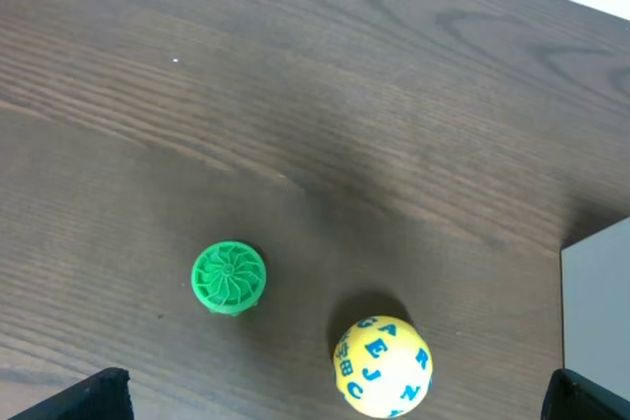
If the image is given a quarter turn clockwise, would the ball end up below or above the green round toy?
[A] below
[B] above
[A]

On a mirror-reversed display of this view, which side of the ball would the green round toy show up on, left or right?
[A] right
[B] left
[A]

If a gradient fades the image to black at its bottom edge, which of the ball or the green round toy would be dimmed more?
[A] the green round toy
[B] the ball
[B]

